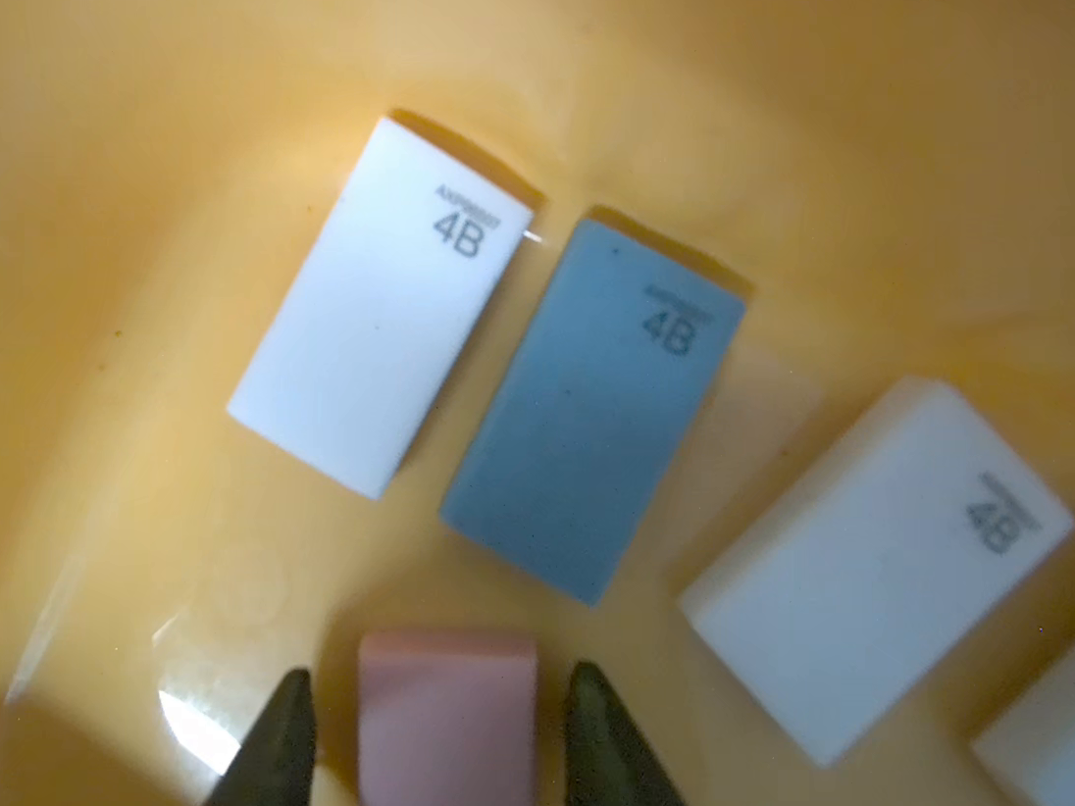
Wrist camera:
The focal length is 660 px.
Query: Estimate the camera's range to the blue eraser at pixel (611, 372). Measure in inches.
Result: 3.5 inches
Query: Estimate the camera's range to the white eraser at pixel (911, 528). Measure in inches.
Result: 3.3 inches
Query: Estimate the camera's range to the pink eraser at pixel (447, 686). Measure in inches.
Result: 3.5 inches
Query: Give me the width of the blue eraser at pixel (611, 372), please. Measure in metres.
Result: 0.025 metres
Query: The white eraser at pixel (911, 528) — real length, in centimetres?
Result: 4.3 centimetres
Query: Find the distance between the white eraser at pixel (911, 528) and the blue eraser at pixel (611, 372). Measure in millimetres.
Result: 42 millimetres
